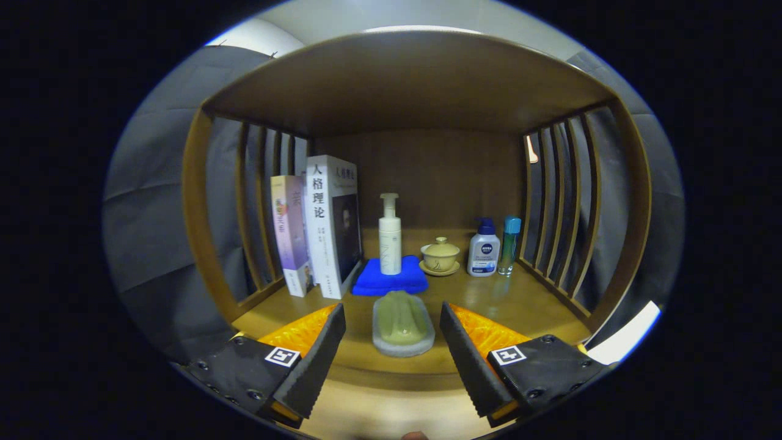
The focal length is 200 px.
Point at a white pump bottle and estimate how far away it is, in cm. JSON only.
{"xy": [389, 225], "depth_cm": 37.1}
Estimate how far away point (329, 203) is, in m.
0.286
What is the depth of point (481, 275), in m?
0.382
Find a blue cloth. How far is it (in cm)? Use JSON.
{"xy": [376, 283], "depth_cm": 33.8}
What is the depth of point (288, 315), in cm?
25.4
